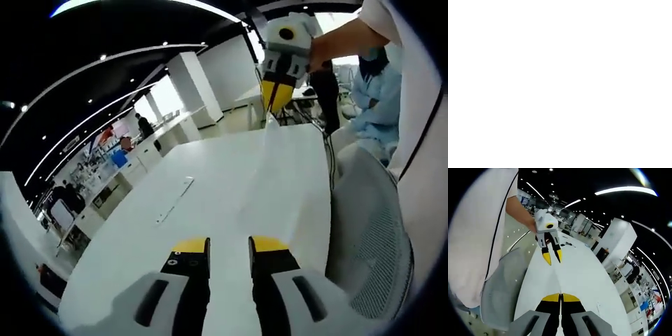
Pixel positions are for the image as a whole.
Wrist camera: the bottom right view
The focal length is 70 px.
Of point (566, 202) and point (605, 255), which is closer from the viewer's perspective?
point (605, 255)

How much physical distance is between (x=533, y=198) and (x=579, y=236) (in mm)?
4860

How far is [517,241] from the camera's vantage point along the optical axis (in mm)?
2282

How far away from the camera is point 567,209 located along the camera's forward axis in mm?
4893

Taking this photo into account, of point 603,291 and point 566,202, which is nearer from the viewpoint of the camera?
point 603,291

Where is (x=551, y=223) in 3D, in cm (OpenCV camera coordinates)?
(-2.8, -11.4, 22.3)

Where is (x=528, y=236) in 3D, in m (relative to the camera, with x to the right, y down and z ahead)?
(-1.356, -0.915, 2.867)

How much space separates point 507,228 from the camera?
2.616 metres

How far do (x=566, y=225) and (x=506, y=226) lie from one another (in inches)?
171.30

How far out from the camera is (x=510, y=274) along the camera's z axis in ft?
1.031

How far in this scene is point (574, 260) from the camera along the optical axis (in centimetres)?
87.1

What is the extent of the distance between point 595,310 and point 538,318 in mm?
588

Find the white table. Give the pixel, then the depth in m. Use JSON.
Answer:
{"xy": [588, 273], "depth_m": 0.792}

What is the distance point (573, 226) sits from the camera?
5531mm

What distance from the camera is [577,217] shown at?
204.30 inches

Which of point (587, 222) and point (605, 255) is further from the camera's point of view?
point (587, 222)

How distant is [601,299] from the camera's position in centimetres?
53.5

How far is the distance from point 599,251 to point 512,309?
3.067 meters

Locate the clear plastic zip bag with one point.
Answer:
[556, 277]
